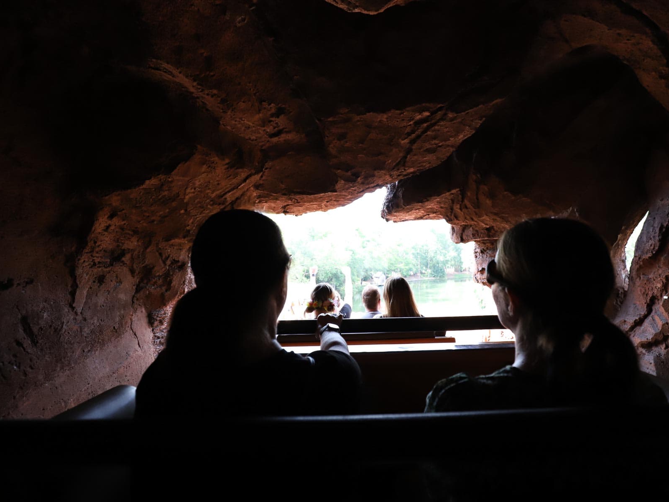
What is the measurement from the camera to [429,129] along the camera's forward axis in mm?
2109

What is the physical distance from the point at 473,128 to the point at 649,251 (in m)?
1.36

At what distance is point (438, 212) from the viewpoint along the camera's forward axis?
12.9 ft

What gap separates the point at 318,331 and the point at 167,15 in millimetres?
1355

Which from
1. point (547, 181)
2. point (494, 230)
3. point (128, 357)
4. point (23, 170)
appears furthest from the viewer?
point (494, 230)

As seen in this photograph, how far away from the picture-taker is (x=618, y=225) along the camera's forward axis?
271 cm

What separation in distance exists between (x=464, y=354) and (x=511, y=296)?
0.93 metres

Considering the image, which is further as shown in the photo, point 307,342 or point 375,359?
point 307,342

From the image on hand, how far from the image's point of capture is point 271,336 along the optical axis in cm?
91

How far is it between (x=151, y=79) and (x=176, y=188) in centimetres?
56

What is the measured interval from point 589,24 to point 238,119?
5.40 ft

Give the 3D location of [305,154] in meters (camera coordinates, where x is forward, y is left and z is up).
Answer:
(2.54, 0.19, 0.64)

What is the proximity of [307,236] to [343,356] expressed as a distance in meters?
7.85

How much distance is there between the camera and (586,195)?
2.77 meters

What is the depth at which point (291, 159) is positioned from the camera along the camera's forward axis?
2.57 meters

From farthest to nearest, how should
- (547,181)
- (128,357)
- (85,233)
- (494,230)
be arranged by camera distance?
(494,230)
(547,181)
(128,357)
(85,233)

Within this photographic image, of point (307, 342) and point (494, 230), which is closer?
point (307, 342)

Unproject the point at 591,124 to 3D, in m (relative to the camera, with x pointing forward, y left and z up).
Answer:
(2.54, -1.74, 0.85)

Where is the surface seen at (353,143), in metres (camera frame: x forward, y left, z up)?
(2.20, -0.11, 0.62)

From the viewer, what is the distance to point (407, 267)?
7752 mm

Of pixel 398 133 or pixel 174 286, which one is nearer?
pixel 398 133

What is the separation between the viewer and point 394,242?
8.52m

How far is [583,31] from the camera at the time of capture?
5.42 ft
